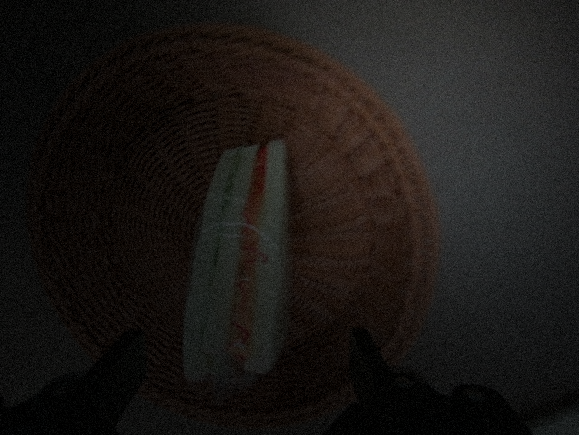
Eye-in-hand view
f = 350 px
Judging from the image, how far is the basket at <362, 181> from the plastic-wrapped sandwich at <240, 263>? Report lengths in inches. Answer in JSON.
{"answer_in": 4.4}
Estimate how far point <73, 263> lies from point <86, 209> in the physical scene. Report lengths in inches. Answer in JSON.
{"answer_in": 1.7}
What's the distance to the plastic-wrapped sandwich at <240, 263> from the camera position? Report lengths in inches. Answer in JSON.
{"answer_in": 7.6}
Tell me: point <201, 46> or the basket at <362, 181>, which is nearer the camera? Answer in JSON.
{"answer": "point <201, 46>"}
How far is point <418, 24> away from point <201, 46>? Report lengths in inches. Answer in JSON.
{"answer_in": 5.7}
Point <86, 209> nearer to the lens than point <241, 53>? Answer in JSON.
{"answer": false}
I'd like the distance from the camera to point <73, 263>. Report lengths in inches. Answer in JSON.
{"answer_in": 11.0}
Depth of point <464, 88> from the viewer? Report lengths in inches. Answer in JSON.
{"answer_in": 9.6}
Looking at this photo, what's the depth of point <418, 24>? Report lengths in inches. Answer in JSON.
{"answer_in": 9.3}
